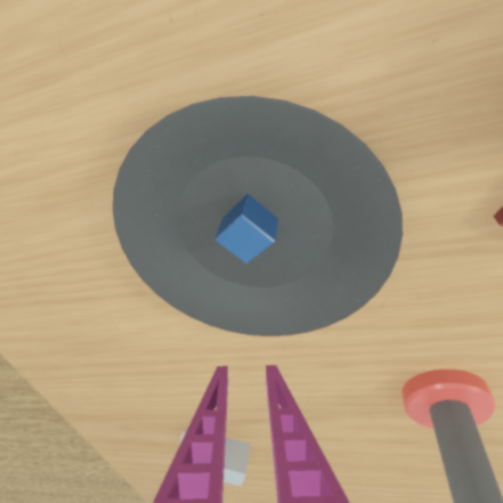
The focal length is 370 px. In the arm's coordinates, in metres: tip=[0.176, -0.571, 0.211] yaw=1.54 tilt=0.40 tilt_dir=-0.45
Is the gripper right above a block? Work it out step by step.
Block: at (248, 229)
Going straight down, the gripper lands at: (282, 159)
Offset right in the picture ≈ -0.022 m
Offset up in the picture ≈ -0.045 m
Picture right, in the arm's axes = (cos(yaw), sin(yaw)) = (cos(1.54), sin(1.54)) = (0.031, 1.000)
Picture up, in the arm's axes = (-sin(yaw), cos(yaw)) = (-1.000, 0.031)
Move = offset right × picture right + offset up × picture up = -0.022 × (0.031, 1.000) + (-0.045) × (-1.000, 0.031) = (0.044, -0.023) m
Goal = tip + move = (0.176, -0.571) + (0.044, -0.023) = (0.220, -0.594) m
Length of the move = √(0.044² + (-0.023)²) = 0.050 m
Lined up (within 0.02 m)? 0.050 ≥ 0.02, so no
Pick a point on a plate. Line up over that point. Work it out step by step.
Plate: at (287, 178)
Going straight down, the gripper lands at: (282, 159)
Offset right in the picture ≈ 0.006 m
Offset up in the picture ≈ -0.017 m
Picture right, in the arm's axes = (cos(yaw), sin(yaw)) = (cos(1.54), sin(1.54)) = (0.031, 1.000)
Picture up, in the arm's axes = (-sin(yaw), cos(yaw)) = (-1.000, 0.031)
Move = offset right × picture right + offset up × picture up = 0.006 × (0.031, 1.000) + (-0.017) × (-1.000, 0.031) = (0.017, 0.005) m
Goal = tip + move = (0.176, -0.571) + (0.017, 0.005) = (0.193, -0.566) m
Length of the move = √(0.017² + 0.005²) = 0.018 m
Lined up to begin with (within 0.02 m)? 0.018 < 0.02, so yes
